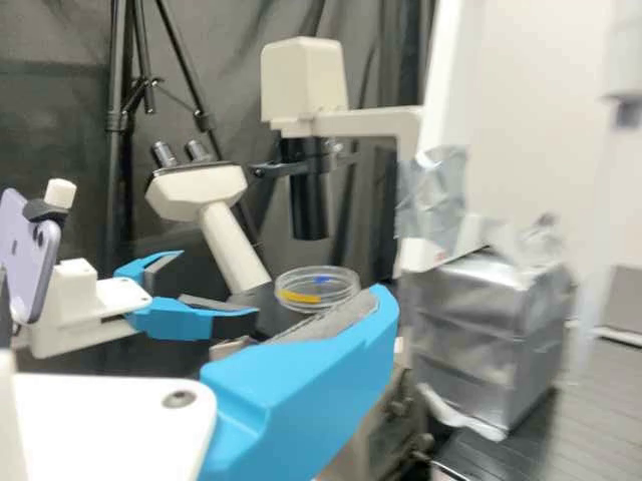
Input: Estimate, in the real 3D scene, the distance from the microscope seen at column 304, row 84 to the spot at column 414, row 154. [m]
Output: 0.130 meters.
Input: How far does the camera sit from the spot at column 604, row 358? [m]
Output: 0.424 meters.
Input: Roughly how far is the spot at column 392, row 153 from the spot at column 408, row 276 in the actual scene? [m]
Output: 0.948 meters.
Input: Estimate the camera's range to the microscope seen at column 304, row 84. [m]
Output: 0.399 meters.
Input: Answer this for the image: the spot at column 157, row 257 closer to the camera than the spot at column 339, row 235? True or false?
Output: True.
Input: Compute the depth of the spot at column 414, row 154 in camera coordinates. [m]
Output: 0.340 meters.
Input: Please determine how far apart the spot at column 339, row 235 and the spot at column 157, row 257 are. [m]
Output: 0.781 meters.
Input: At what distance from the camera does the spot at column 408, row 276 appear? [m]
Output: 0.361 meters.
